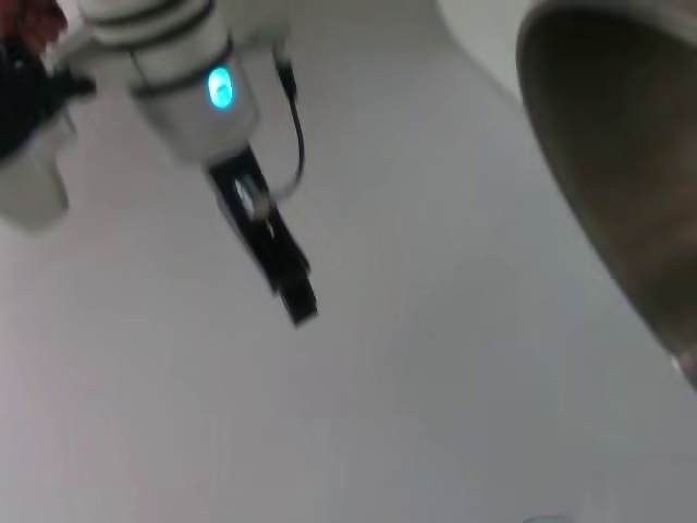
Along the camera's viewing axis, the spot at (448, 185) is 589 mm out.
The z-distance from the camera to the spot at (352, 309) is 532 mm.
The distance between the lens and the spot at (179, 462) is 505 mm.
The distance from the camera to the spot at (492, 270) is 542 mm.
